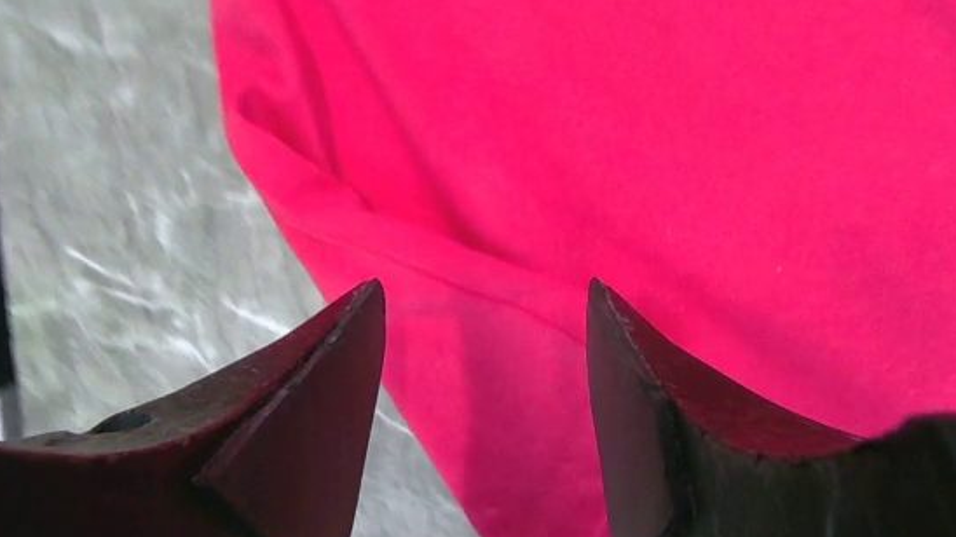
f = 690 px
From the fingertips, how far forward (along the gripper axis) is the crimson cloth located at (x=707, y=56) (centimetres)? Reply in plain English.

Estimated 6.1 cm.

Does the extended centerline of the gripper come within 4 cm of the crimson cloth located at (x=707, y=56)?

no

